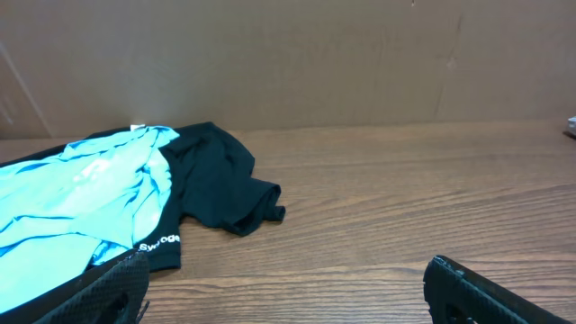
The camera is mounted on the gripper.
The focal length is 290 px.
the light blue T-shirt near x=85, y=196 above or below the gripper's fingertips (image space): above
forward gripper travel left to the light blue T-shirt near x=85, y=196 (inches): 9.3
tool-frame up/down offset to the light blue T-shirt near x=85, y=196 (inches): down: 4.9
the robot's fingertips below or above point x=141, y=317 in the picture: above
